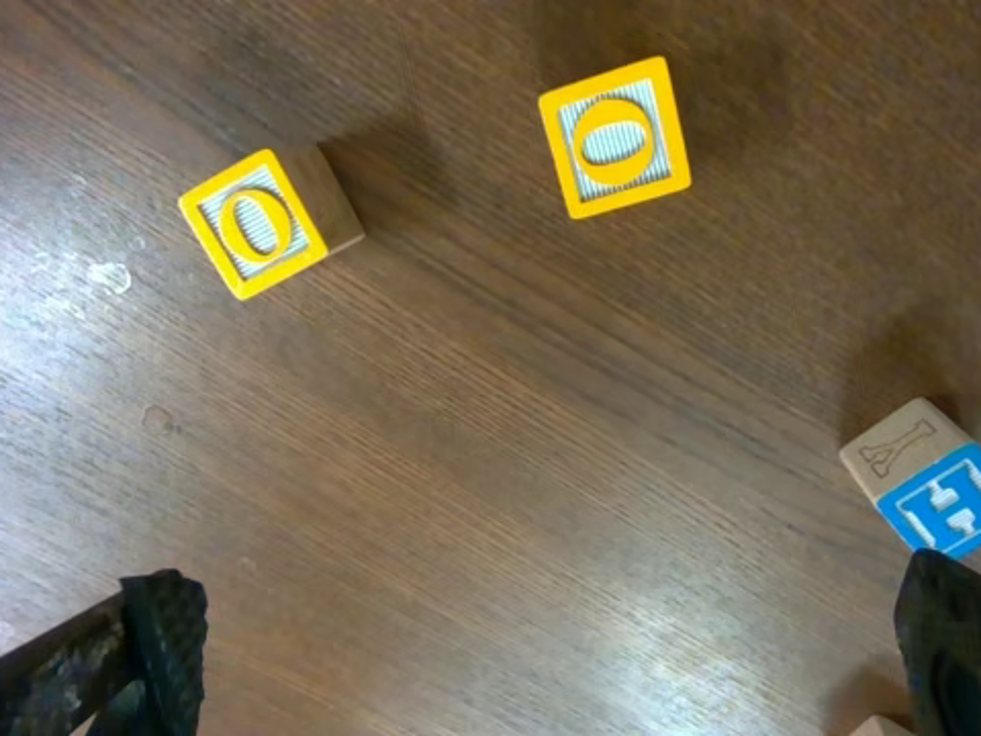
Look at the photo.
Are my finger tips less than 0.06 m off from the yellow-edged block at (268, 213)? Answer yes or no. No.
which way to nudge the arm for the yellow block at (608, 113), left or right right
Along the viewing direction, how far away is the yellow block at (608, 113), in m? A rough figure will do. Leave out the unit. 0.15
